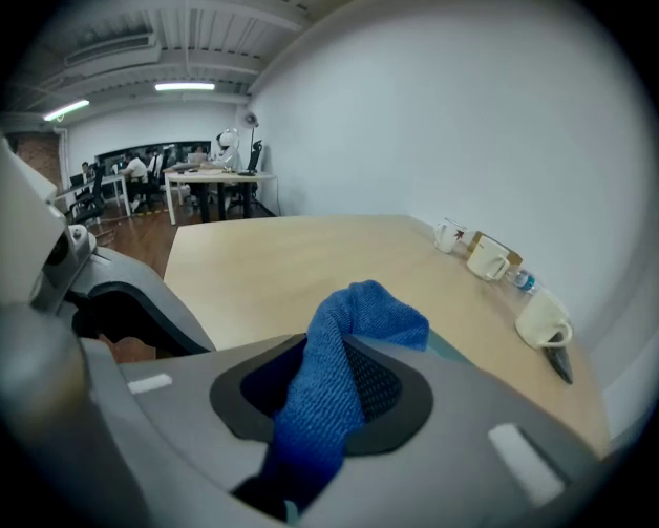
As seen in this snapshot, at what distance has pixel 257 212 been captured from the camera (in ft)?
8.138

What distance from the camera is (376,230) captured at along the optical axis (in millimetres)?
439

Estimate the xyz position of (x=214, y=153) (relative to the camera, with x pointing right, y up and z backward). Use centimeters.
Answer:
(-284.2, 270.2, -287.2)

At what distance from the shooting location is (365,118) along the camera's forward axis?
2.679 ft

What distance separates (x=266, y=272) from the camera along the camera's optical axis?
205mm

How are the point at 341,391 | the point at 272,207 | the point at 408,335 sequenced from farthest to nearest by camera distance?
the point at 272,207, the point at 408,335, the point at 341,391

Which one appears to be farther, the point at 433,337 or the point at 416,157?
the point at 416,157

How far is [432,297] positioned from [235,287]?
0.925 ft

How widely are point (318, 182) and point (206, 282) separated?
1403 millimetres

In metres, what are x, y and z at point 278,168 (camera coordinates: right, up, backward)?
(-0.678, 1.272, -1.853)

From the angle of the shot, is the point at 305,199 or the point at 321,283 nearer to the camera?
the point at 321,283

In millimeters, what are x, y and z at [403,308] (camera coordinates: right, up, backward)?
(59, -36, -119)

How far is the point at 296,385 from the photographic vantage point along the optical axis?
78mm

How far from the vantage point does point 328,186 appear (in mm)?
1254

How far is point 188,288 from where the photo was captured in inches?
5.88

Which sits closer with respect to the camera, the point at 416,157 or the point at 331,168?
the point at 416,157

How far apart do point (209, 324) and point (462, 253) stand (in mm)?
657

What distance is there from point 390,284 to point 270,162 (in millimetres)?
2557

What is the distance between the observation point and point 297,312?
16.5cm

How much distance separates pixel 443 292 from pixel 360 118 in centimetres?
121.7

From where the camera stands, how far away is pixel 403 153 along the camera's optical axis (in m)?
0.732

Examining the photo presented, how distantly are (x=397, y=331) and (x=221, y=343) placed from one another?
0.147m

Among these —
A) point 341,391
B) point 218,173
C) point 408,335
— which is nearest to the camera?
point 341,391
